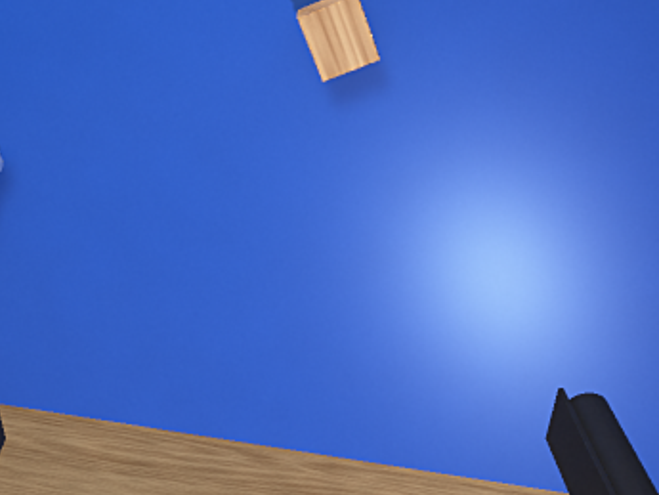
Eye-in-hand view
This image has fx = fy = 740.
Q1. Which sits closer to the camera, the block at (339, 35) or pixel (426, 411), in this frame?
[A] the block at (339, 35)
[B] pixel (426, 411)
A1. A

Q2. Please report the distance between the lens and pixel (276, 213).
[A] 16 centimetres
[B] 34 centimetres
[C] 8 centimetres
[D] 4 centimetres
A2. B

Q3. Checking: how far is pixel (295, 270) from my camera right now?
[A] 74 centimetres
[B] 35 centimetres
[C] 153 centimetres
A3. B

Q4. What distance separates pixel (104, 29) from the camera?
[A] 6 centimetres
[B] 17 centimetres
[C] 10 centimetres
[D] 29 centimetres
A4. D

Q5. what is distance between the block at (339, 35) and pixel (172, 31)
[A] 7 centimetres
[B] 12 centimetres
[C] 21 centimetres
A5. A

